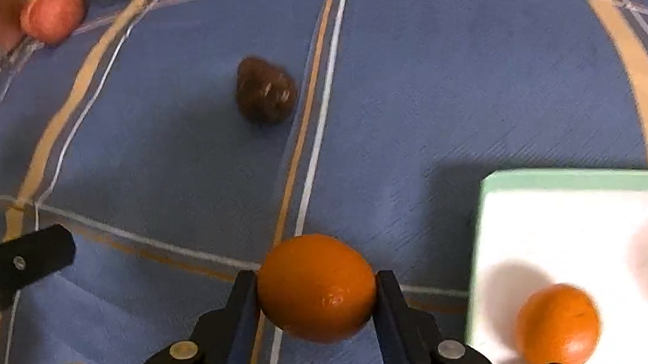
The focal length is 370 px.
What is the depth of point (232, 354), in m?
0.08
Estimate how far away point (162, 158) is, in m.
0.21
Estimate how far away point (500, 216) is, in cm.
14.5
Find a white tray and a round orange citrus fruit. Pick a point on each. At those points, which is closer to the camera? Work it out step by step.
White tray: at (525, 212), depth ≈ 14.2 cm
Round orange citrus fruit: at (317, 296), depth ≈ 9.7 cm
Comparison: 9.7 < 14.2
Closer: round orange citrus fruit
